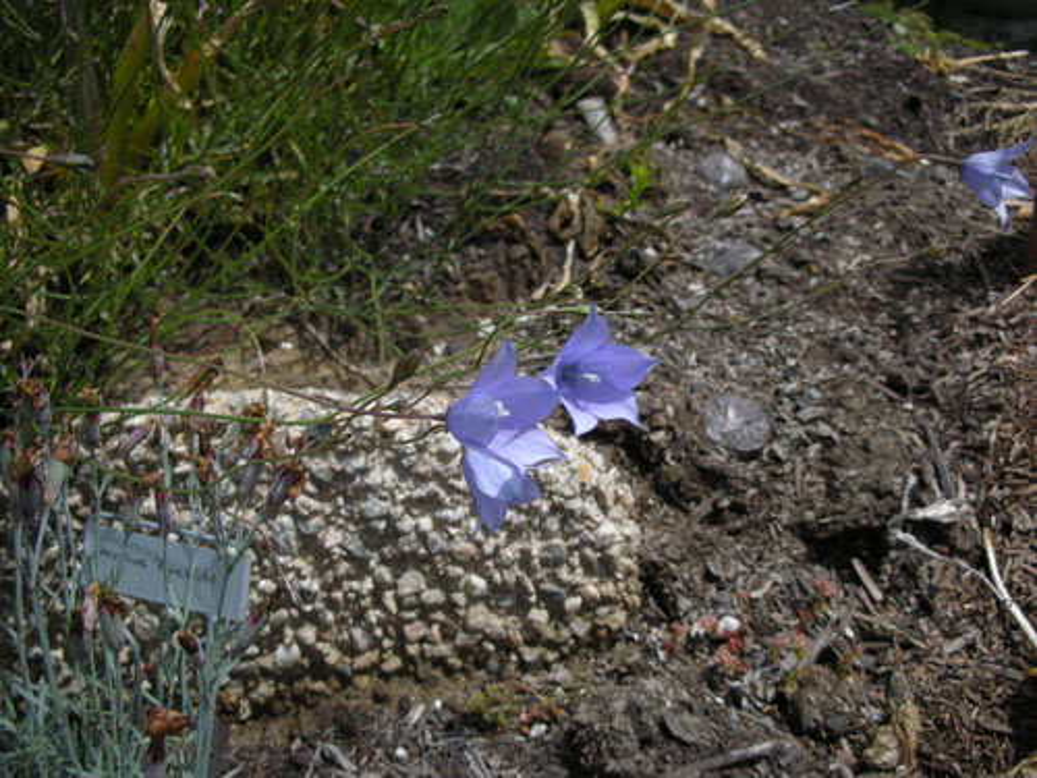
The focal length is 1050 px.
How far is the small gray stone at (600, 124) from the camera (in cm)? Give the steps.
Endpoints: (586, 97), (611, 146)
True size ≈ 3.7 cm
Apparent size = √((611 − 586)² + (146 − 97)²) = 55 px
Distance from the camera = focal length × true size / apparent size = 1050 × 3.7 / 55 = 70.6 cm
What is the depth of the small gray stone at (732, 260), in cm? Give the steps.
Endpoints: (704, 257), (759, 254)
True size ≈ 3.4 cm
Apparent size = √((759 − 704)² + (257 − 254)²) = 55 px
Distance from the camera = focal length × true size / apparent size = 1050 × 3.4 / 55 = 64.9 cm
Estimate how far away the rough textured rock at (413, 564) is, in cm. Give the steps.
Endpoints: (243, 657), (640, 603)
True size ≈ 19.1 cm
Apparent size = √((640 − 243)² + (657 − 603)²) = 401 px
Distance from the camera = focal length × true size / apparent size = 1050 × 19.1 / 401 = 50.0 cm
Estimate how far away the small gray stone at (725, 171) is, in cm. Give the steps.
Endpoints: (696, 172), (747, 172)
True size ≈ 3.3 cm
Apparent size = 747 − 696 = 51 px
Distance from the camera = focal length × true size / apparent size = 1050 × 3.3 / 51 = 67.9 cm
